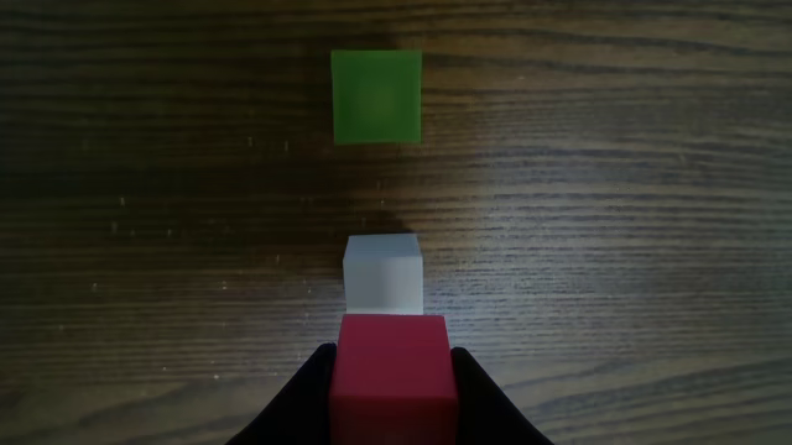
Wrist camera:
To put the pale grey-white cube at pixel (384, 260) at the green cube at pixel (375, 74), which way in the frame must it move? Answer with up or down. Up.
i want the green cube at pixel (375, 74) where the red cube at pixel (394, 406) is. how far left/right, up/down and forward/back in camera terms? Use cm. Right: 0.5 centimeters / down: 7.8 centimeters / back: 3.7 centimeters.
Is the green cube at pixel (375, 74) narrow enough to fit in the gripper, which opens to 3.7 centimeters? (yes/no) Yes.
Is the red cube at pixel (394, 406) closer to the camera than the pale grey-white cube at pixel (384, 260)? Answer closer if so, farther if not. Closer.
